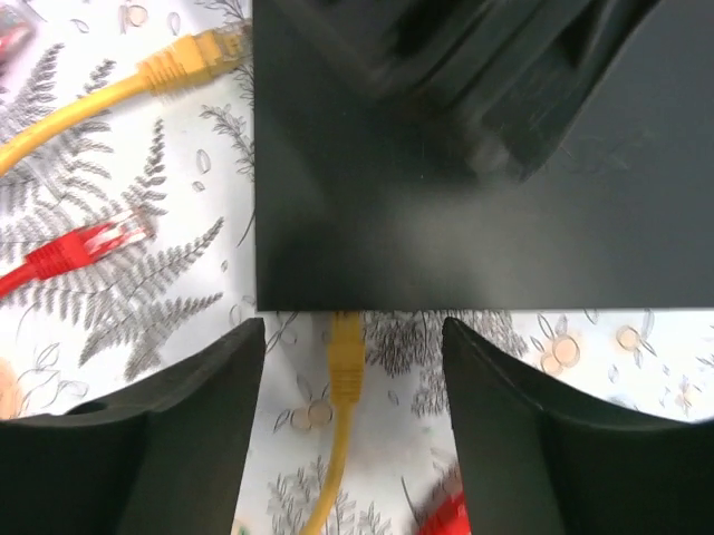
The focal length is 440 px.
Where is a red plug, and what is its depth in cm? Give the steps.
Pixel: (80, 247)
Endpoints: (64, 235), (77, 269)
Span in pixels = √((77 − 64)² + (269 − 235)²) = 36 px
Actual span ≈ 1.3 cm
Depth = focal length × actual span / span in pixels = 440 × 1.3 / 36 = 15.9 cm
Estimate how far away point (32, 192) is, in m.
0.164
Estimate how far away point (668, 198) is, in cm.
13.6
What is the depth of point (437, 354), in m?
0.165
